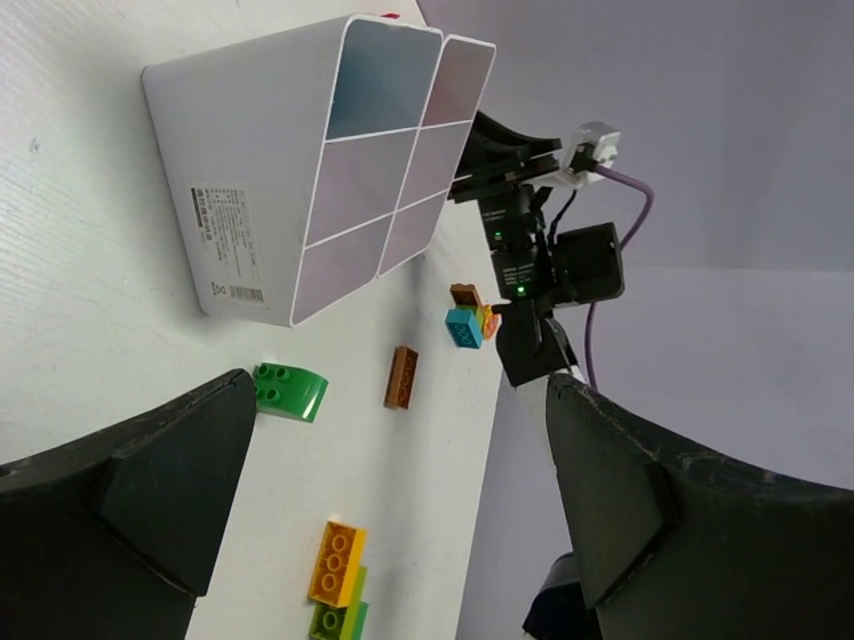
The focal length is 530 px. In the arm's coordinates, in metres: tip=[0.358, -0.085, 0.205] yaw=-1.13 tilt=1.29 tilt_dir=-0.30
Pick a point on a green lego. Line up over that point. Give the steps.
Green lego: pixel (288, 392)
Spot straight below the gripper: (6, 346)
Error right in the image ≈ 0.150 m
Error up in the image ≈ -0.048 m
Image right, in the arm's axes = (cos(yaw), sin(yaw)) = (cos(-1.13), sin(-1.13)) = (0.427, -0.904)
Image up, in the arm's axes = (-sin(yaw), cos(yaw)) = (0.904, 0.427)
Move = error right × image right + error up × image up = 0.150 × (0.427, -0.904) + (-0.048) × (0.904, 0.427) = (0.021, -0.156) m
Target = tip + move = (0.358, -0.085) + (0.021, -0.156) = (0.379, -0.241) m
Length of the move = √(0.021² + (-0.156)²) = 0.157 m
Already lined up (within 0.02 m)? 0.157 ≥ 0.02, so no
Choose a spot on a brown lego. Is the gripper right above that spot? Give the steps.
Brown lego: pixel (398, 392)
Spot straight below the gripper: (6, 346)
Error right in the image ≈ 0.350 m
Error up in the image ≈ -0.091 m
Image right, in the arm's axes = (cos(yaw), sin(yaw)) = (cos(-1.13), sin(-1.13)) = (0.427, -0.904)
Image up, in the arm's axes = (-sin(yaw), cos(yaw)) = (0.904, 0.427)
Move = error right × image right + error up × image up = 0.350 × (0.427, -0.904) + (-0.091) × (0.904, 0.427) = (0.067, -0.355) m
Target = tip + move = (0.358, -0.085) + (0.067, -0.355) = (0.425, -0.440) m
Length of the move = √(0.067² + (-0.355)²) = 0.361 m
Lined up (within 0.02 m)? 0.361 ≥ 0.02, so no
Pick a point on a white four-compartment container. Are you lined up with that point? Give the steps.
White four-compartment container: pixel (312, 140)
Spot straight below the gripper: (6, 346)
Error right in the image ≈ 0.068 m
Error up in the image ≈ 0.091 m
Image right, in the arm's axes = (cos(yaw), sin(yaw)) = (cos(-1.13), sin(-1.13)) = (0.427, -0.904)
Image up, in the arm's axes = (-sin(yaw), cos(yaw)) = (0.904, 0.427)
Move = error right × image right + error up × image up = 0.068 × (0.427, -0.904) + 0.091 × (0.904, 0.427) = (0.111, -0.023) m
Target = tip + move = (0.358, -0.085) + (0.111, -0.023) = (0.469, -0.108) m
Length of the move = √(0.111² + (-0.023)²) = 0.113 m
Lined up (within 0.02 m)? 0.113 ≥ 0.02, so no
